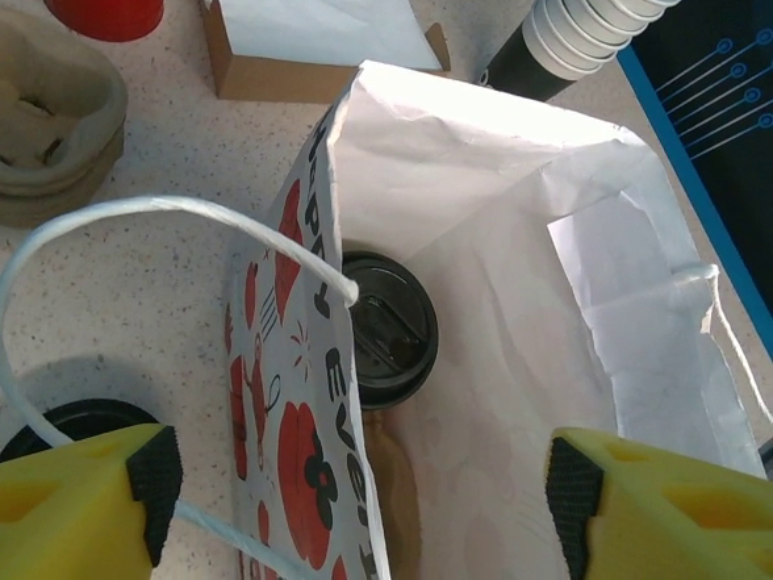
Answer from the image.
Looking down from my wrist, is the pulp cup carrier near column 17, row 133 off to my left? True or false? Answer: True
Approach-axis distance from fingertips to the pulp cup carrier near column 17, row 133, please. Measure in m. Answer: Roughly 0.236 m
